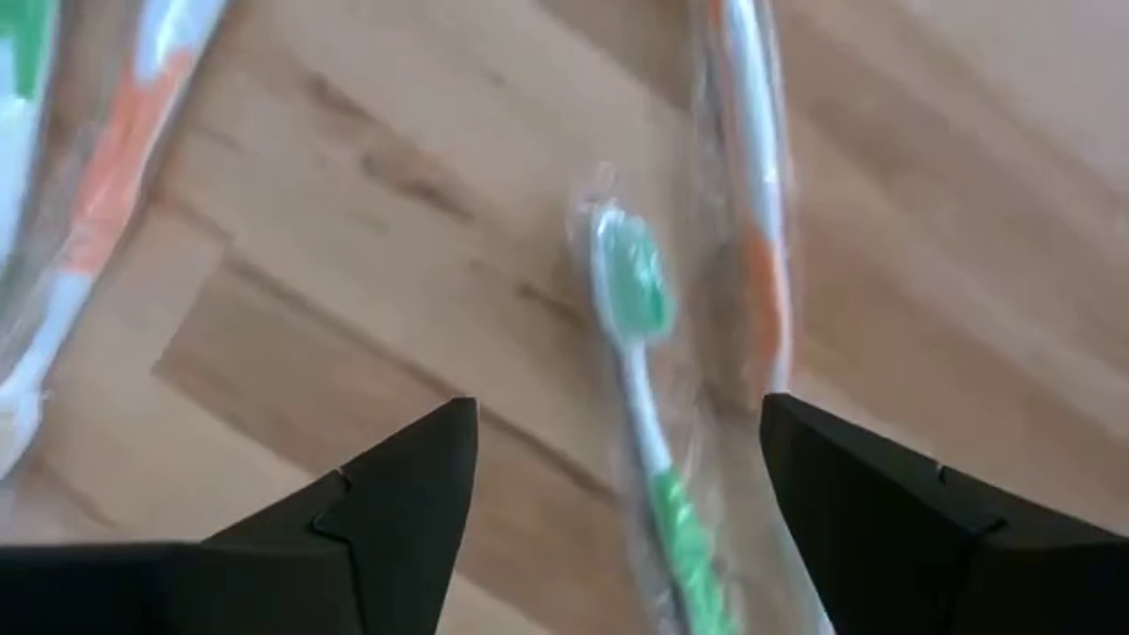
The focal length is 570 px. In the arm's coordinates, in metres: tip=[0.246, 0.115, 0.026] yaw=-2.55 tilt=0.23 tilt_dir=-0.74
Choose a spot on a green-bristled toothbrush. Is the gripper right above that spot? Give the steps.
Green-bristled toothbrush: at (632, 298)
Where the gripper would land: (626, 371)
Error right in the picture: about 0.001 m
Error up in the picture: about 0.019 m
Picture right, in the arm's axes = (cos(yaw), sin(yaw)) = (cos(-2.55), sin(-2.55)) = (-0.830, -0.558)
Picture up, in the arm's axes = (-sin(yaw), cos(yaw)) = (0.558, -0.830)
Move = error right * picture right + error up * picture up = 0.001 * (-0.830, -0.558) + 0.019 * (0.558, -0.830) = (0.010, -0.016) m
Target = tip + move = (0.246, 0.115) + (0.010, -0.016) = (0.256, 0.099) m
Distance to move = sqrt(0.010^2 + (-0.016)^2) = 0.019 m
Lined up (within 0.02 m)? 0.019 < 0.02, so yes
